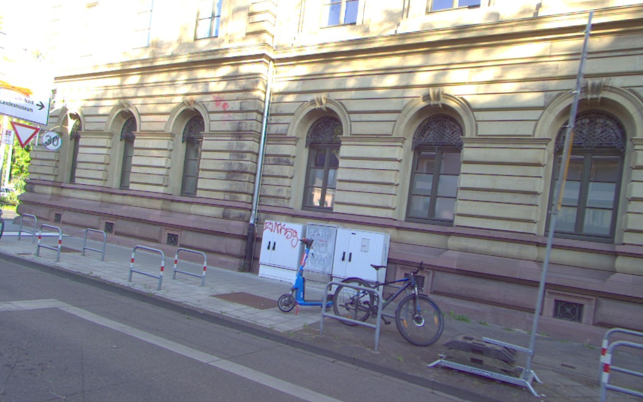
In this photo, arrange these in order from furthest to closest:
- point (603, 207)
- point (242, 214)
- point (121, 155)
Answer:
1. point (121, 155)
2. point (242, 214)
3. point (603, 207)

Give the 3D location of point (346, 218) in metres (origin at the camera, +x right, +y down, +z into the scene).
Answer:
(0.59, 0.42, 10.67)

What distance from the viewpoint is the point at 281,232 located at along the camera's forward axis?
10.9m

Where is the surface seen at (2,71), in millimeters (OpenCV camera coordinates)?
(-9361, -3641, 13481)

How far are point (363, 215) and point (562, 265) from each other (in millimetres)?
4264

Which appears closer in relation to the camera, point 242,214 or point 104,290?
point 104,290

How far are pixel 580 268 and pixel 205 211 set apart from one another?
9282 millimetres

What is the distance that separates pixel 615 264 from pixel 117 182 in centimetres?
1475

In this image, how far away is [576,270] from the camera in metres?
8.40

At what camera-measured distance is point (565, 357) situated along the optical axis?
650 centimetres

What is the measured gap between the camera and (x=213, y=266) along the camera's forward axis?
12.0 m

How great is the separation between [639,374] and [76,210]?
16.4 m

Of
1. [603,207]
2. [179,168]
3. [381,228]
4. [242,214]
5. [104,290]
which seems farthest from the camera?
[179,168]

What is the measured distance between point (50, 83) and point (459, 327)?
46.7 ft

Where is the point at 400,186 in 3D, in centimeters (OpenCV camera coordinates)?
(184, -32, 1042)

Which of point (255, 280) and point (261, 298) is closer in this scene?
point (261, 298)

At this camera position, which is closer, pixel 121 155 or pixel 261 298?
pixel 261 298

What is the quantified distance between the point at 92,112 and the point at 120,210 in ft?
12.9

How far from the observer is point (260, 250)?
11.8 metres

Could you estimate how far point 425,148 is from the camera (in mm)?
10496

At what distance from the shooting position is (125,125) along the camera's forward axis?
1568 cm

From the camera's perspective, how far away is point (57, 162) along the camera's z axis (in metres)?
17.2

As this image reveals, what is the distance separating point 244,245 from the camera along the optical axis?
11790 mm
